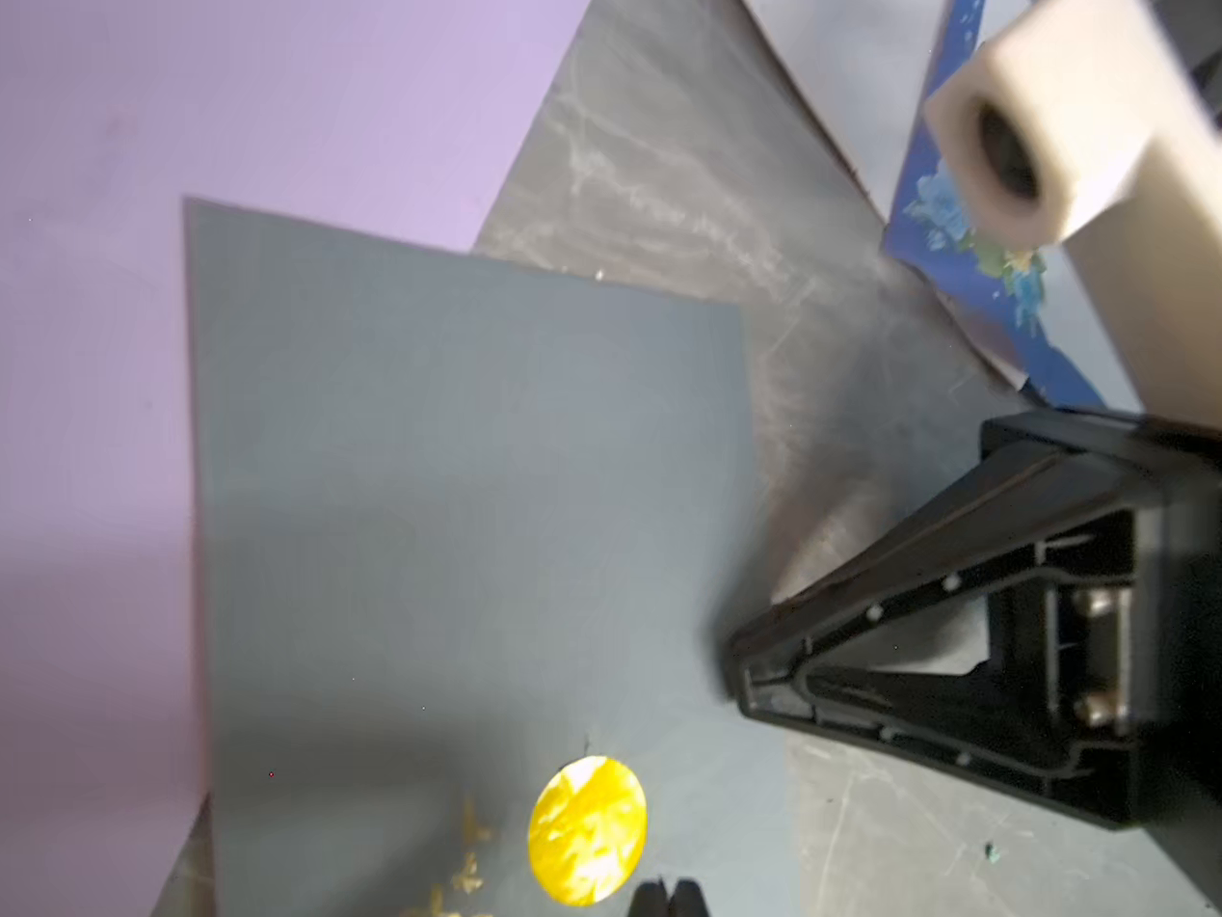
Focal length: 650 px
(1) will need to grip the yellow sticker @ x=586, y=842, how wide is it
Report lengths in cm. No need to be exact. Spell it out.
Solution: Two centimetres.
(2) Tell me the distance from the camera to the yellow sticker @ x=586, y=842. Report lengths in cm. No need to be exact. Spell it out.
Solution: Twelve centimetres.
